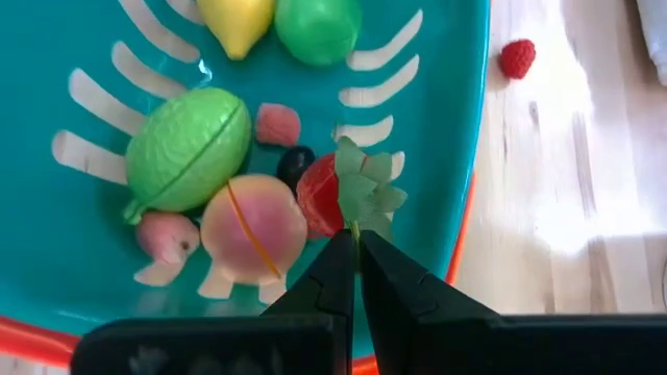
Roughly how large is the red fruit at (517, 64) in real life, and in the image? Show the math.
True size ≈ 2.6 cm
Opposite edges: (517, 41), (517, 78)
Apparent size = 78 - 41 = 37 px
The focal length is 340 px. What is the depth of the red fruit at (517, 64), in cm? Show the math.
Depth = focal length * true size / apparent size = 340 * 2.6 / 37 = 23.9 cm
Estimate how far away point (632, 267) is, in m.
0.26
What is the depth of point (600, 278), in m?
0.25
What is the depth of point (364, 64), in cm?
21.4
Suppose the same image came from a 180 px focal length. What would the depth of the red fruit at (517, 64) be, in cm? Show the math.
Depth = focal length * true size / apparent size = 180 * 2.6 / 37 = 12.6 cm
